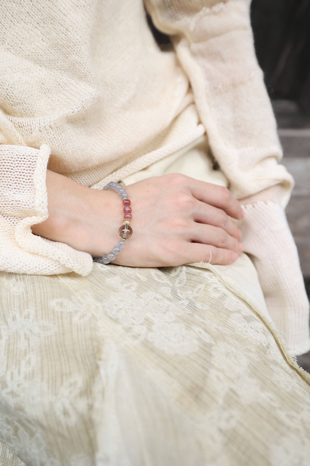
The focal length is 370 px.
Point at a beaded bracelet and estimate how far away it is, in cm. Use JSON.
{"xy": [125, 226], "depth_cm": 31.0}
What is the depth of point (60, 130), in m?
0.295
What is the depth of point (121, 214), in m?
0.320
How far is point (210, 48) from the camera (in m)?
0.377
